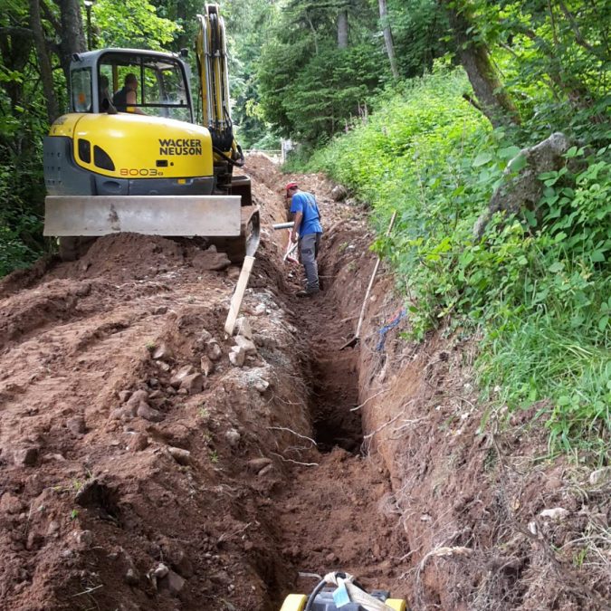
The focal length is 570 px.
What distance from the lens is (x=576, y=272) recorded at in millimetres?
3377

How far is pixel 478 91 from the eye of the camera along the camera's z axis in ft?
19.6

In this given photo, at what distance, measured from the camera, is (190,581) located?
307 cm

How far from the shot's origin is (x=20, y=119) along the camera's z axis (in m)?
10.4

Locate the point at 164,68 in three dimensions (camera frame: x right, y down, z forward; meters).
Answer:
(-2.02, -3.39, 8.21)

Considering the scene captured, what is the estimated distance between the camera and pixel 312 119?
21016 millimetres

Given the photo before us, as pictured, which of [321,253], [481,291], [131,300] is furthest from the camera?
[321,253]

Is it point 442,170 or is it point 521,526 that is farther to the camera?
point 442,170

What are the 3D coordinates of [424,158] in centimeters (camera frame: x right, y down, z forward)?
(143, -175, 687)

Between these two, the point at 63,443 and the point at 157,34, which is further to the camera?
the point at 157,34

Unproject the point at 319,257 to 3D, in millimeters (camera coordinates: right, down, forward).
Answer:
(259, -915, 10953)

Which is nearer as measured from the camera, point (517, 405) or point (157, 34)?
point (517, 405)

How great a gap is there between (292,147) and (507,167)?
22870 mm

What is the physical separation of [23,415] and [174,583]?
1.63 meters

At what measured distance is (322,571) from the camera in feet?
12.0

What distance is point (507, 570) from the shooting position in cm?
253

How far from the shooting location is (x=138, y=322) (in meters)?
5.32

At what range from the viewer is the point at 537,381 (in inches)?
121

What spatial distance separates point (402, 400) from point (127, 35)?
11880 millimetres

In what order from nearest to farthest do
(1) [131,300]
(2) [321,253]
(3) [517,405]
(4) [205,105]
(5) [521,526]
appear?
1. (5) [521,526]
2. (3) [517,405]
3. (1) [131,300]
4. (4) [205,105]
5. (2) [321,253]

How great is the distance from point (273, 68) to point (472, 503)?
21.2 meters

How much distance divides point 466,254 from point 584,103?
1.99 m

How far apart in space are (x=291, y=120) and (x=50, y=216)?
17.5 metres
